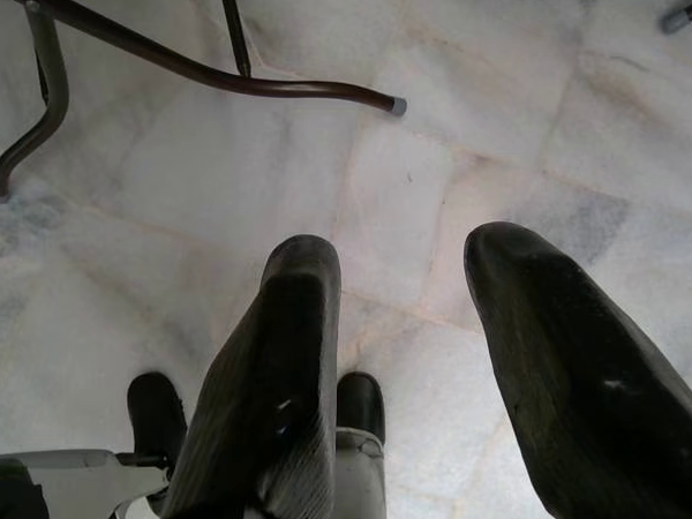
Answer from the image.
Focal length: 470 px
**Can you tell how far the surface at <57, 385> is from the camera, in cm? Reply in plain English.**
Roughly 68.3 centimetres.

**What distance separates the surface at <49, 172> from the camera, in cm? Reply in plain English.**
Estimated at 72.3 centimetres.

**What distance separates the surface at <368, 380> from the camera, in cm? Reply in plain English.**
64.5 centimetres.

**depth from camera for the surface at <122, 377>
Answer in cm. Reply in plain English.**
Approximately 67.6 centimetres.

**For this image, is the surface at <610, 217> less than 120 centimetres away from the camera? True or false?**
true

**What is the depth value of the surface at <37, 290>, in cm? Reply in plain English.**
The camera is 70.2 centimetres from the surface at <37, 290>.

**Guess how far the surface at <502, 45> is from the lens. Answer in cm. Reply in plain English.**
Estimated at 69.7 centimetres.

